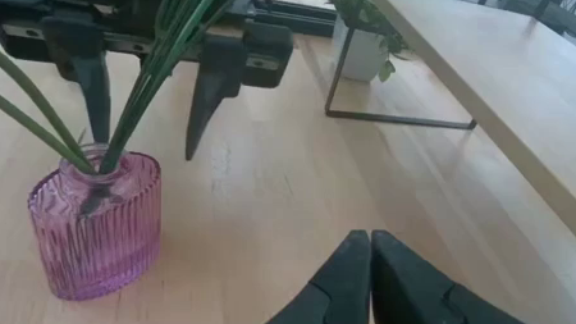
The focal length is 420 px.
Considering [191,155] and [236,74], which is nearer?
[191,155]

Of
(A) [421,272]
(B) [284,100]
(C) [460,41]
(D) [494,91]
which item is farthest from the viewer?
(B) [284,100]

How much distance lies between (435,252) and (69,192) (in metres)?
0.261

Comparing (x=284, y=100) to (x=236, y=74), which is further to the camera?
(x=284, y=100)

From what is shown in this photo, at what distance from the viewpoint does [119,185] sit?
0.741 ft

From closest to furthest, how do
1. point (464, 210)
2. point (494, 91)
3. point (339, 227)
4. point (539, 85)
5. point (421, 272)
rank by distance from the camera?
point (421, 272)
point (494, 91)
point (539, 85)
point (339, 227)
point (464, 210)

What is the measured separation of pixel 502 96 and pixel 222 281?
8.14 inches

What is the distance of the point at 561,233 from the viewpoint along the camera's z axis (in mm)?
379

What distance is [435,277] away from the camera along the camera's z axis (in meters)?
0.073

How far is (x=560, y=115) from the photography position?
228mm

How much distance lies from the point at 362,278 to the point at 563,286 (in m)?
0.345

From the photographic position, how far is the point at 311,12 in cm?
64.5

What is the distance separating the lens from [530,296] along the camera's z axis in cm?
30.9

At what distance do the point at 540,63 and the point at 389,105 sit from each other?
21.7 centimetres

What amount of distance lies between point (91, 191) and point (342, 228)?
0.183 meters

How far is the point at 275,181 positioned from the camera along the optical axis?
360 millimetres

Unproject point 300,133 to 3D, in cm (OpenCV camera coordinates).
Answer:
(1.4, -2.8, 42.4)

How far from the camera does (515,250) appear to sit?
34.8 centimetres

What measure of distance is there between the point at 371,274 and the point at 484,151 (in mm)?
452

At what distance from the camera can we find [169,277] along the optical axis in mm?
266

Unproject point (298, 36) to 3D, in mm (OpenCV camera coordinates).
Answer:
(18, -184, 622)

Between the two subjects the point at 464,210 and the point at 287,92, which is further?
the point at 287,92

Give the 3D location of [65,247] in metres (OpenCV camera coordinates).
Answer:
(-0.112, 0.044, 0.221)
